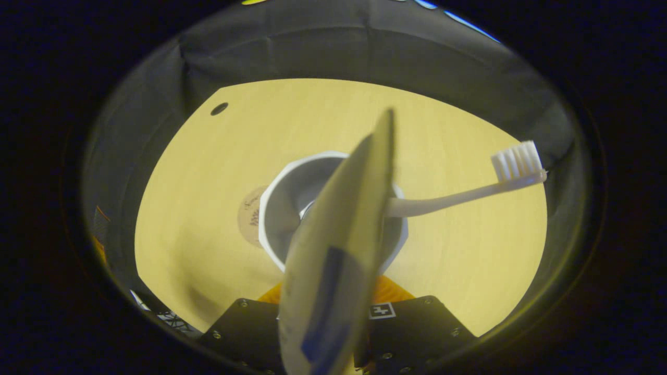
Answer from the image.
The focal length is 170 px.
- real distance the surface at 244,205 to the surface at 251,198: 0.6in.
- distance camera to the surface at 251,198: 8.6in.
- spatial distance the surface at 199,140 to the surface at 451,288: 22.9in.
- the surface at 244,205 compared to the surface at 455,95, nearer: The surface at 244,205.
